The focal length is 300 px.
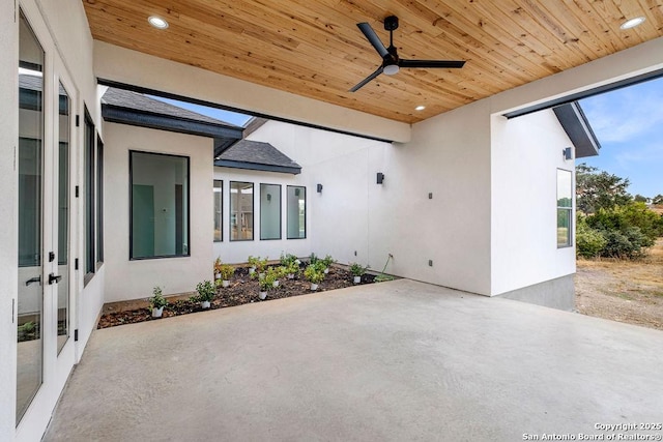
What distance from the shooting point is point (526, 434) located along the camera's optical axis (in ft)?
6.23

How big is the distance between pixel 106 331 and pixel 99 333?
2.6 inches

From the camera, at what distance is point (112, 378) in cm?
254

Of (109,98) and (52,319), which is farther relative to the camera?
(109,98)

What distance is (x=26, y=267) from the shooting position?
1659 mm

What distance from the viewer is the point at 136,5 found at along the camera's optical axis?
112 inches

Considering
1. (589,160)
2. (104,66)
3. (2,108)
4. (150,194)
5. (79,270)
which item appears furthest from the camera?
(589,160)

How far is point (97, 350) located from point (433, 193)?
5.69 meters

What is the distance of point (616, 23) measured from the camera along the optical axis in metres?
3.12

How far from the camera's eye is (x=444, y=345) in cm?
323

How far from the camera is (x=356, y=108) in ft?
18.2

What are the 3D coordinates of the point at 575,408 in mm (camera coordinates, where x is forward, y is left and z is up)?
(2150, -1770, -1360)

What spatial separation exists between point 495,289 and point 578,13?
12.9 ft

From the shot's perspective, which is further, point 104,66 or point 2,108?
point 104,66

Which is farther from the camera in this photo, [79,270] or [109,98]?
[109,98]

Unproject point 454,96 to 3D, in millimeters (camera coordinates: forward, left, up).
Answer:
(5074, -2101, 2128)

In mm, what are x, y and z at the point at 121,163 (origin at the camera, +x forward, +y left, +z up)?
(4746, 3359, 929)

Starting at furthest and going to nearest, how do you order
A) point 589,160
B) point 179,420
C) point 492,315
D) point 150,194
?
point 589,160 → point 150,194 → point 492,315 → point 179,420

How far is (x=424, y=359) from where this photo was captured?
9.50 feet

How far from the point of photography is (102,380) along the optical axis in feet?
8.19

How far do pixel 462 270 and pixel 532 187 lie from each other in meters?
2.31

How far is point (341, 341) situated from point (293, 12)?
348 centimetres

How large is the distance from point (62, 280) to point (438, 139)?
597cm
